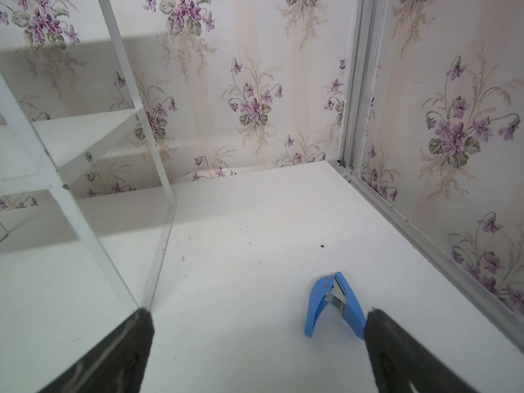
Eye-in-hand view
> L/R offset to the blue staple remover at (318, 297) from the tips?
right: 0.061m
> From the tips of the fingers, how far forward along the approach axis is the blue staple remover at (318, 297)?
0.090m
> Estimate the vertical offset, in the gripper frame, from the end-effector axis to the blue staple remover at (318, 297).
down: 0.092m
